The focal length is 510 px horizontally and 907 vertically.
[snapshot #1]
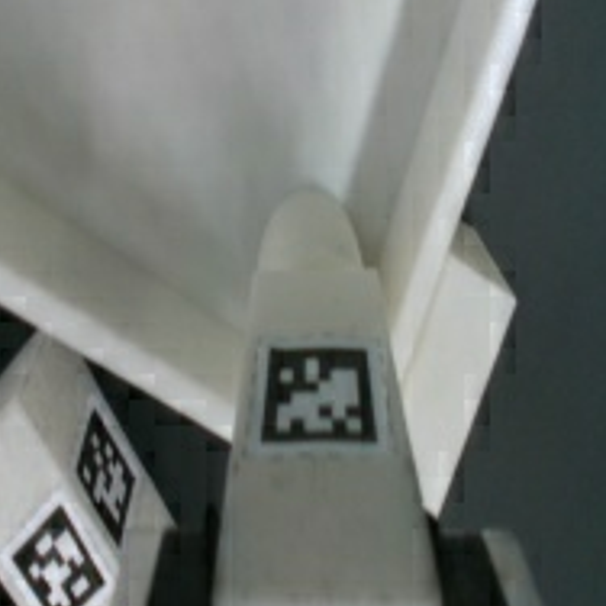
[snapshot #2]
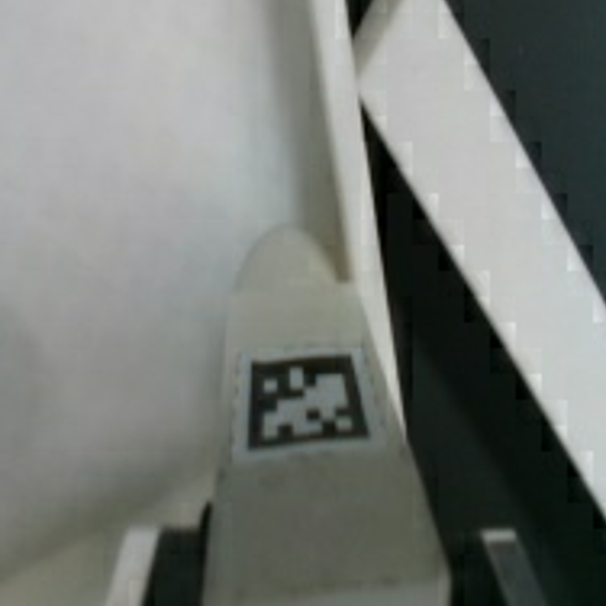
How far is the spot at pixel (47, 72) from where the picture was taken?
12.8 cm.
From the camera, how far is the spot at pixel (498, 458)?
17.2 cm.
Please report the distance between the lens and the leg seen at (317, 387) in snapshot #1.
8.5 cm.
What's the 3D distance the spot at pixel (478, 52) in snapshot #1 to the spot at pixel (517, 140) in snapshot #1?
4.3 cm.
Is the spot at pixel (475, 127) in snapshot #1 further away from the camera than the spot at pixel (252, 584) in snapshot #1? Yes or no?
Yes.
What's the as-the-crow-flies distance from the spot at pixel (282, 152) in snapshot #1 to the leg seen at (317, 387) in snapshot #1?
7.4 cm.
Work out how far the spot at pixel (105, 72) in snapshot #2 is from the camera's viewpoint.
13.1 cm.
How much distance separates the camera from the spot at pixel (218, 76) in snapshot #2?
13.5 cm.
